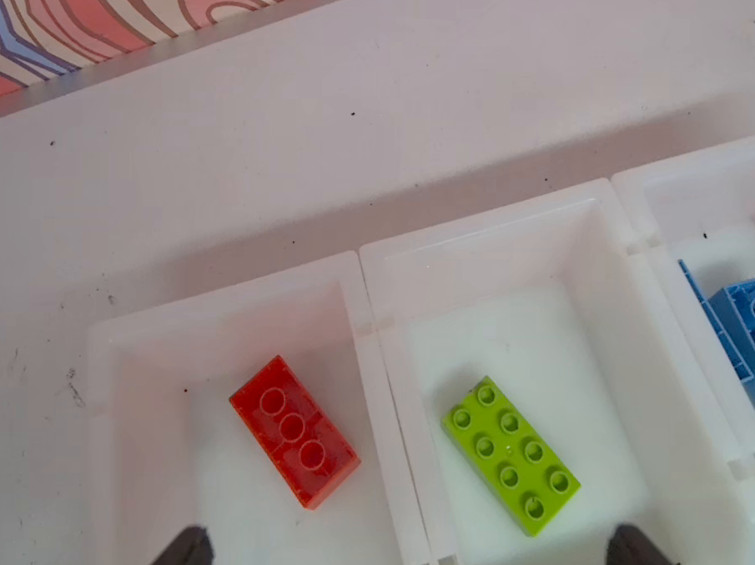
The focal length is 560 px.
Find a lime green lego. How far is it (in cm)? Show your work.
Pixel: (505, 448)
Edges: (484, 478), (537, 433)
Size in the image = sqrt((537 - 484)^2 + (478 - 433)^2) = 70 px
Actual size ≈ 3.2 cm
Distance from the camera = focal length * actual size / size in the image = 560 * 3.2 / 70 = 25.6 cm
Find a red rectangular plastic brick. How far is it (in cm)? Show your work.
Pixel: (305, 445)
Edges: (251, 379), (336, 487)
Size in the image = sqrt((336 - 251)^2 + (487 - 379)^2) = 137 px
Actual size ≈ 6.6 cm
Distance from the camera = focal length * actual size / size in the image = 560 * 6.6 / 137 = 27.0 cm
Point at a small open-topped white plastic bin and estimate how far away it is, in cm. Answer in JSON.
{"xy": [556, 292], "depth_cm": 31.8}
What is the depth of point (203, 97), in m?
0.398
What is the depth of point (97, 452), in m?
0.221
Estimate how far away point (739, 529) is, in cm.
20.5
